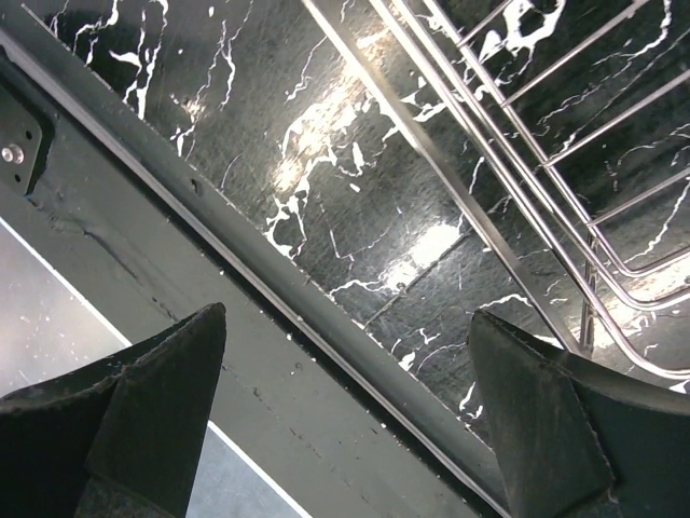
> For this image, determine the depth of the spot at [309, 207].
24.3 cm.
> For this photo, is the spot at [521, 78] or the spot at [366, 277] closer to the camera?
The spot at [521, 78].
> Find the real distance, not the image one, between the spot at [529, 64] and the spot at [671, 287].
12.0 cm.
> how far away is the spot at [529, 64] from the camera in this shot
18.1 cm.
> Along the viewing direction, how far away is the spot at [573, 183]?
19.1 cm.
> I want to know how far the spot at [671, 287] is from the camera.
19.1 cm.
